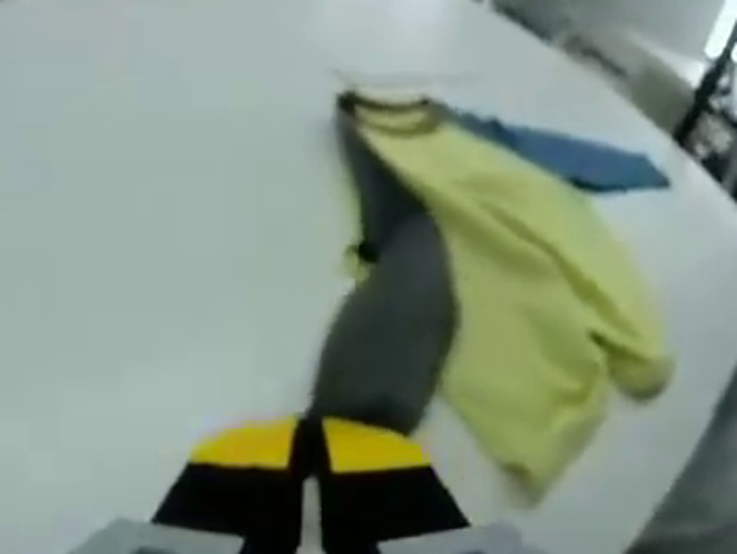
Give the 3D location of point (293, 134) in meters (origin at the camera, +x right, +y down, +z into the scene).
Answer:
(-0.075, -0.144, 0.431)

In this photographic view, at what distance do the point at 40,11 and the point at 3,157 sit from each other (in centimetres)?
47.9

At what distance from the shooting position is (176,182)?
1.137 ft

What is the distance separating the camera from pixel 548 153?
0.543 m

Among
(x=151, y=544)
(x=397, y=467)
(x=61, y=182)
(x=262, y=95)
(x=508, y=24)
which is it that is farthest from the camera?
(x=508, y=24)

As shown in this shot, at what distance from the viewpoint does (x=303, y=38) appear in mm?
603

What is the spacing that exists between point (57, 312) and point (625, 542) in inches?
17.06

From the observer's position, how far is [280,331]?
0.289 m

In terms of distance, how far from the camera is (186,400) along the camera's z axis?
0.240m

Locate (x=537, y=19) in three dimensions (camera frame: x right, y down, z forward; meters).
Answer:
(1.442, -1.991, 2.954)

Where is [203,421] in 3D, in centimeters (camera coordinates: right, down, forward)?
(-9.2, 8.5, 23.5)

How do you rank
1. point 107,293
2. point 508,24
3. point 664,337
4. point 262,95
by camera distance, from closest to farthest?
point 107,293, point 664,337, point 262,95, point 508,24

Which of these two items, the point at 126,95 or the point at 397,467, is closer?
the point at 397,467

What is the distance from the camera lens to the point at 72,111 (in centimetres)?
36.9

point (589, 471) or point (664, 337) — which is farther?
point (664, 337)

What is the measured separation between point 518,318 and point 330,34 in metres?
0.545

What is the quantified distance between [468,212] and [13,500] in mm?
406

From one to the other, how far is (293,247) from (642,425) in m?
0.332

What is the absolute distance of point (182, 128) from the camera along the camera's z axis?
394mm

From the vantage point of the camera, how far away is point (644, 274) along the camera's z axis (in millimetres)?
441

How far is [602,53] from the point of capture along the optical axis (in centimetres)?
390.7

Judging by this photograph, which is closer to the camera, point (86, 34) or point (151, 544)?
point (151, 544)

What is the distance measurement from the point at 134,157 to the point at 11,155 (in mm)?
133
